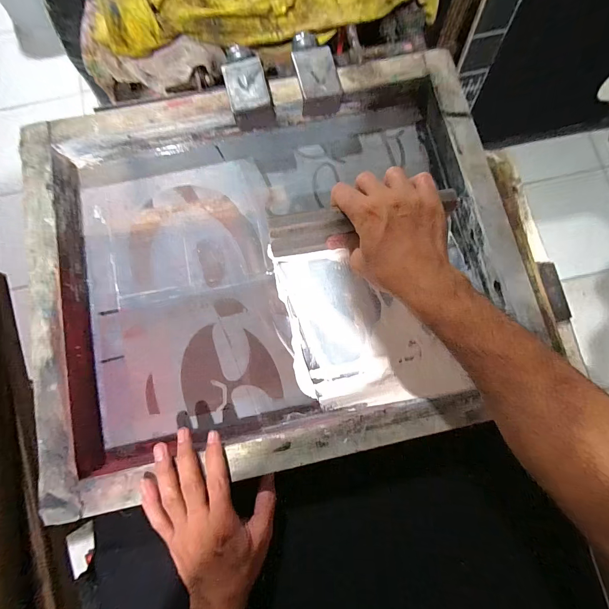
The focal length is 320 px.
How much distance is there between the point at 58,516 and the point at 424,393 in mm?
415

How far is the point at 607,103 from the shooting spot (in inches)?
43.06

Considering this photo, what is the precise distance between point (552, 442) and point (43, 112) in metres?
1.98

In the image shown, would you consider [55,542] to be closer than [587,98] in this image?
Yes

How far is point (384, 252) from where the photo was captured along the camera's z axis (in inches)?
10.85

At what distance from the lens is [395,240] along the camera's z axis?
273mm

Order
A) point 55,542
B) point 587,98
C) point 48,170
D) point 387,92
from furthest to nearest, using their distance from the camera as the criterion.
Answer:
point 587,98 > point 55,542 > point 387,92 > point 48,170

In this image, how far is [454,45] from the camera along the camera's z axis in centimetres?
113.6

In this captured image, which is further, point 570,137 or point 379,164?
point 570,137

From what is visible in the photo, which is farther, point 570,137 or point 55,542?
point 570,137

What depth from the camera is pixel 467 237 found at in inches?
16.29

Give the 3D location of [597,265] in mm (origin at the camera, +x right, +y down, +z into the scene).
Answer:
(1072, -143, 1156)

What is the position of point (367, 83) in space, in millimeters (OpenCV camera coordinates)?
(85, -297, 424)

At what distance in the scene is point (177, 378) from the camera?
0.39 meters

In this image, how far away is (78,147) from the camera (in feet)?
1.37

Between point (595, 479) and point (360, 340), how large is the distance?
9.39 inches

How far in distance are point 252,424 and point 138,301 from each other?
214 mm

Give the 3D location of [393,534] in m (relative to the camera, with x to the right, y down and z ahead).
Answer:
(0.128, 0.331, 0.456)

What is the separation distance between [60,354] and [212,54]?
432 millimetres

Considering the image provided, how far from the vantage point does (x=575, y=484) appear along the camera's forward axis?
21.8cm

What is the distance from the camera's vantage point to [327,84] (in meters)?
0.41

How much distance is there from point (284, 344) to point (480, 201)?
30.1 cm

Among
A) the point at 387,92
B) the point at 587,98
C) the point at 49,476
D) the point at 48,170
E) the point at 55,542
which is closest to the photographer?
the point at 49,476
